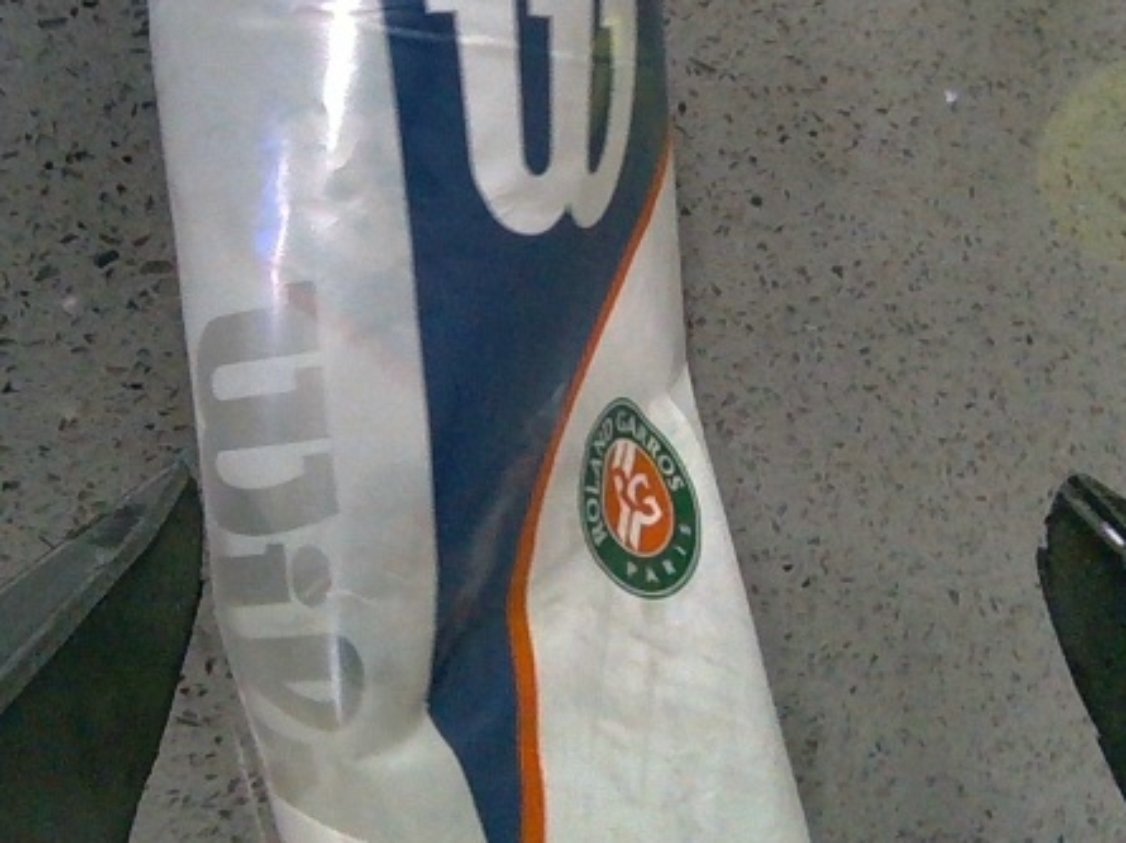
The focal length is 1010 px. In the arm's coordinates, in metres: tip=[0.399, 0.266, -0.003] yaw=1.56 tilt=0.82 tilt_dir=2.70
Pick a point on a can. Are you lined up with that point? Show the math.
Can: at (476, 416)
Spot straight below the gripper: (509, 494)
Error right in the image ≈ -0.007 m
Error up in the image ≈ 0.009 m
Image right, in the arm's axes = (cos(yaw), sin(yaw)) = (cos(1.56), sin(1.56)) = (0.011, 1.000)
Image up, in the arm's axes = (-sin(yaw), cos(yaw)) = (-1.000, 0.011)
Move = error right × image right + error up × image up = -0.007 × (0.011, 1.000) + 0.009 × (-1.000, 0.011) = (-0.009, -0.007) m
Target = tip + move = (0.399, 0.266) + (-0.009, -0.007) = (0.390, 0.259) m
Distance to move = √((-0.009)² + (-0.007)²) = 0.011 m
Lined up (within 0.02 m)? 0.011 < 0.02, so yes
